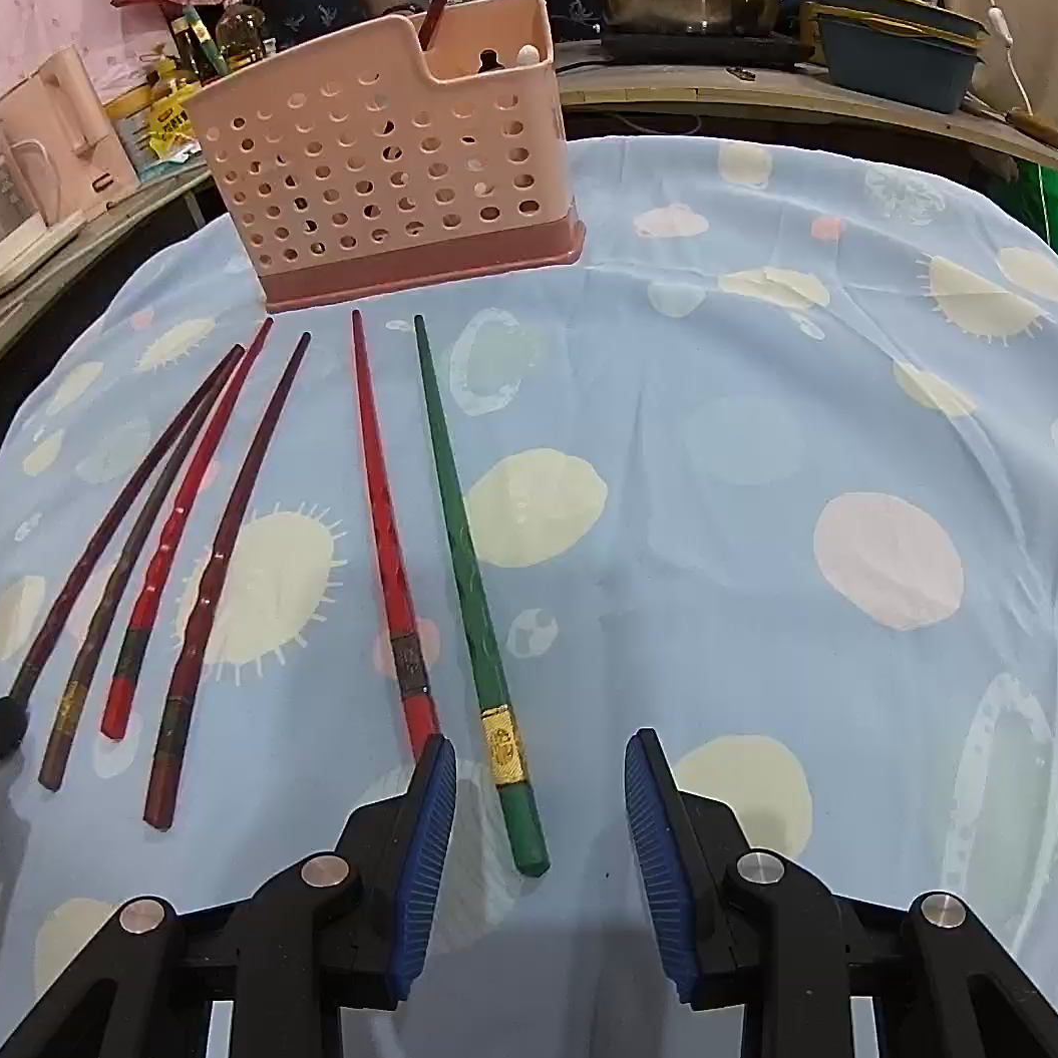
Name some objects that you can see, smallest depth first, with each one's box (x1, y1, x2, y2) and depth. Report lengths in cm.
green chopstick: [414, 315, 550, 876], 14.6 cm
red chopstick: [351, 310, 440, 760], 15.3 cm
red chopstick: [143, 332, 311, 830], 15.7 cm
red chopstick: [100, 318, 273, 740], 16.8 cm
red chopstick: [9, 354, 233, 705], 19.5 cm

